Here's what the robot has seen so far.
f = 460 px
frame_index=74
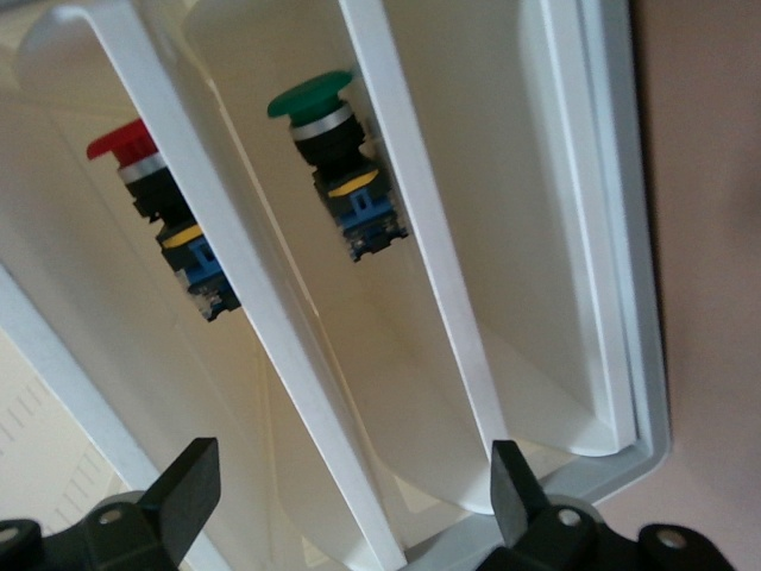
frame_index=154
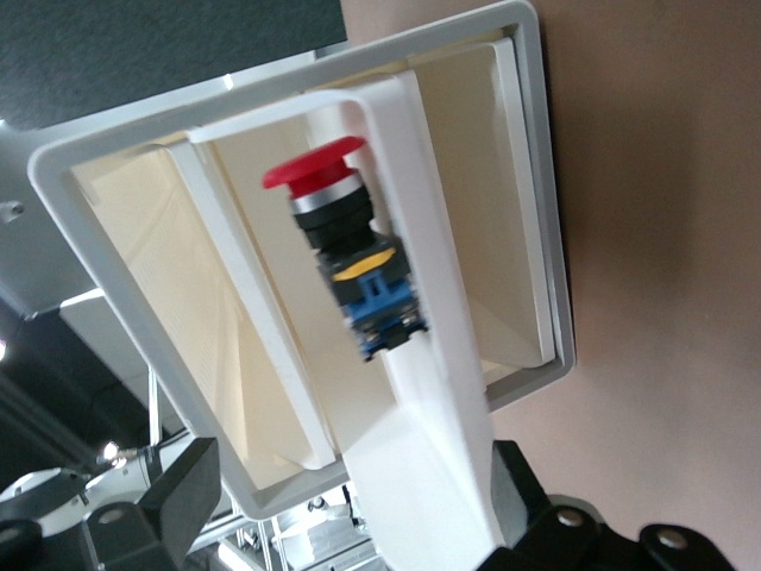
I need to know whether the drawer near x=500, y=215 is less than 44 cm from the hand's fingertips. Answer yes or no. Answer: yes
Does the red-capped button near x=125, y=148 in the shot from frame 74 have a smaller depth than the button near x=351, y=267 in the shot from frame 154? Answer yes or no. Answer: yes
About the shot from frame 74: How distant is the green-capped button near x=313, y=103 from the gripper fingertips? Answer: 14.0 cm
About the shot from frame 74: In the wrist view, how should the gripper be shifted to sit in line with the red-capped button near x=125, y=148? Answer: 7.8 cm left; 11.1 cm up
